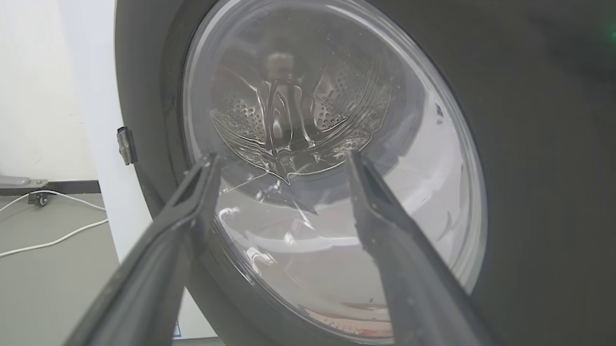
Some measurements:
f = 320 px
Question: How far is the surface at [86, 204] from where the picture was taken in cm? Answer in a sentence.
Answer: The surface at [86, 204] is at a depth of 105.6cm.

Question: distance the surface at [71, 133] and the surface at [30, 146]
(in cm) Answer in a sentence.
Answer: The real-world distance between the surface at [71, 133] and the surface at [30, 146] is approximately 15.1cm.

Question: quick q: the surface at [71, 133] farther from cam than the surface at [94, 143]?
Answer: Yes.

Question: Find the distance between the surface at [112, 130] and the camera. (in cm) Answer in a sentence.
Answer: The range from the camera to the surface at [112, 130] is 40.3cm.

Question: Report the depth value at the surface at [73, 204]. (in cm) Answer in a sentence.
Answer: The surface at [73, 204] appears at a camera distance of 105.4cm.

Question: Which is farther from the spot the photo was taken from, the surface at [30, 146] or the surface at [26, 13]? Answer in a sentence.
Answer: Looking at the surface at [30, 146] and the surface at [26, 13], the one further back is the surface at [30, 146].

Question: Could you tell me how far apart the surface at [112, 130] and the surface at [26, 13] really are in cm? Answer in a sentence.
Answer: In the real scene, the surface at [112, 130] and the surface at [26, 13] are separated by 78.2cm, point to point.

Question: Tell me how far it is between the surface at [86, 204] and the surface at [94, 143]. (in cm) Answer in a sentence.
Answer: A straight line from the surface at [86, 204] to the surface at [94, 143] would be 81.2cm long.

